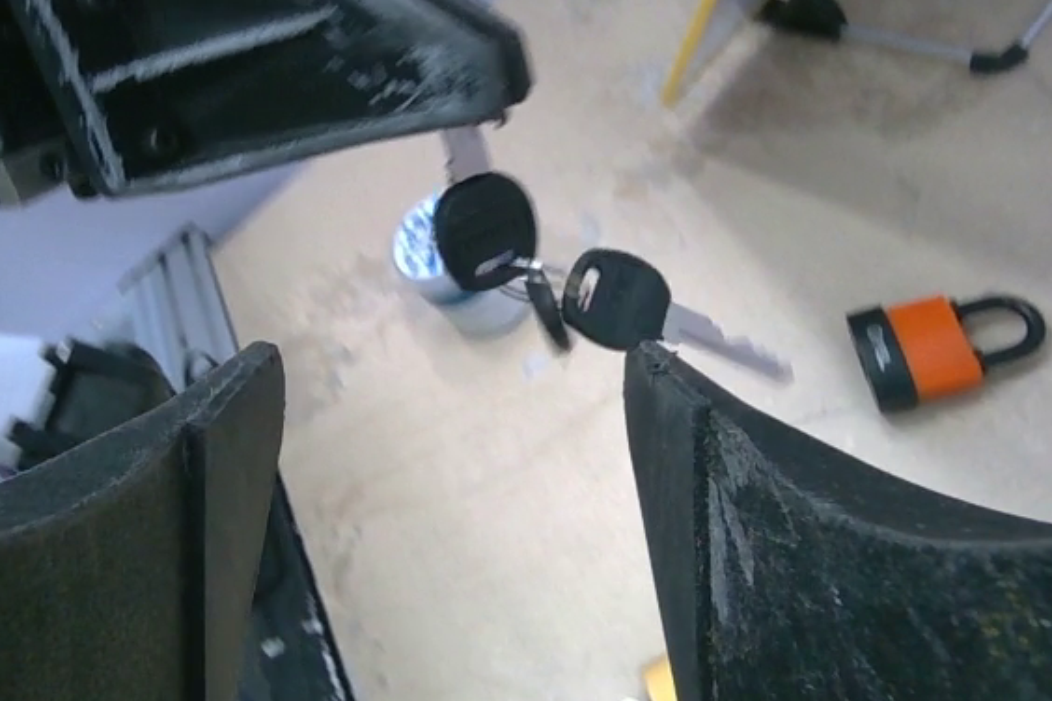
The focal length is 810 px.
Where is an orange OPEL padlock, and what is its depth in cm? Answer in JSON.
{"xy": [922, 362], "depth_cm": 33.9}
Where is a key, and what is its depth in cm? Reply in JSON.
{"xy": [484, 219], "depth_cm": 16.9}
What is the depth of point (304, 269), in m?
0.647
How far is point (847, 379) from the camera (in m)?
0.374
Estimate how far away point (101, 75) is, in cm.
15.4
